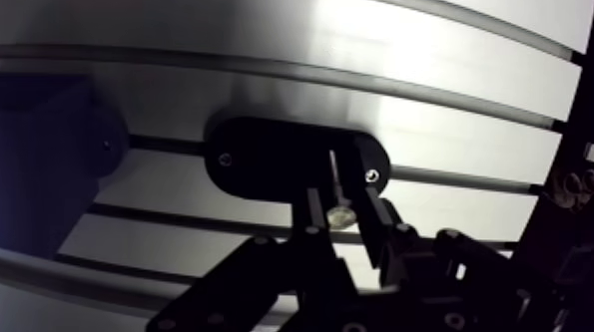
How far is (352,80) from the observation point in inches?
8.11

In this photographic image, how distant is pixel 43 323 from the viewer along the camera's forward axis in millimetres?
250

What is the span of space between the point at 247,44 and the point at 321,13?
41mm

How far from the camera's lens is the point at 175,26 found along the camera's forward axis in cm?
17.9

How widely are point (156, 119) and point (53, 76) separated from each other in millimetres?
66

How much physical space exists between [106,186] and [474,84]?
0.755ft

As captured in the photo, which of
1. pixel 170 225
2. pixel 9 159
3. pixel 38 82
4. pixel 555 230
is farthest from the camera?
pixel 555 230

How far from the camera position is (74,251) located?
0.23 m

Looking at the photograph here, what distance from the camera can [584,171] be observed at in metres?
1.31

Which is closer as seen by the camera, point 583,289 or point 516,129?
point 516,129

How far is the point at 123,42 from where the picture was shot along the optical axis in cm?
18.0

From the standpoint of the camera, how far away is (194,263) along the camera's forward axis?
243mm

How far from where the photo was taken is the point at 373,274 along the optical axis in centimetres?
25.9

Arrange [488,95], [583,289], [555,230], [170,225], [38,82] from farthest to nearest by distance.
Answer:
[583,289], [555,230], [170,225], [488,95], [38,82]

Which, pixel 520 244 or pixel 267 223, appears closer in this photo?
pixel 267 223

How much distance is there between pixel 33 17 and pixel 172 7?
3.35 inches

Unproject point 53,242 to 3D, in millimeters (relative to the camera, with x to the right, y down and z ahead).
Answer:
(-116, 37, 154)

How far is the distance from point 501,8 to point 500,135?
8.0cm

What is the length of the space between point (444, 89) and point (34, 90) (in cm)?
21.8

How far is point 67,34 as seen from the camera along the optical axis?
0.17m

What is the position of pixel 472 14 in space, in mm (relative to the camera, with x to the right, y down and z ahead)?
(103, -88, 194)

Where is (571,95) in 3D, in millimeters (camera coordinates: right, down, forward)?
(190, -48, 211)

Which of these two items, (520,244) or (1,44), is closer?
(1,44)
